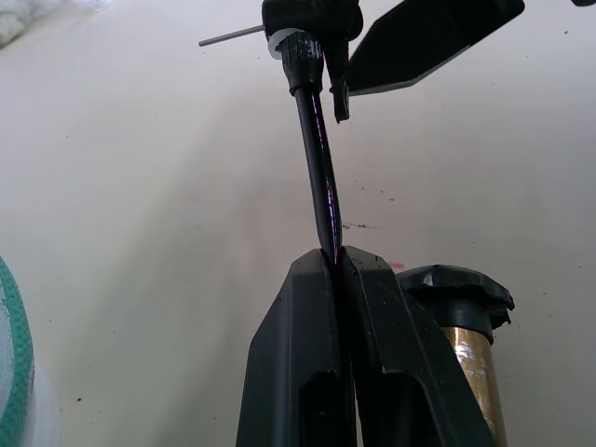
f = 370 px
- What's the z-distance of point [429, 339] from the camera?
- Point [429, 339] sits about 0.063 meters away.
- How far off is point [367, 38] from point [235, 211]?
- approx 0.106 meters
- Which is the far one, point [367, 38] or point [235, 211]?
- I think point [235, 211].
- Checking: how far is point [88, 308] from my camera right now?
- It's 0.180 meters away.
- How far is it from point [483, 357] over to point [417, 45]?
- Somewhere around 0.112 meters.
- How far does the camera sit from point [483, 357]?
- It's 0.112 meters away.
- Camera-to-point [417, 45] range?
- Looks like 0.138 meters.
- camera to point [432, 33] distance pls
- It's 0.136 meters away.
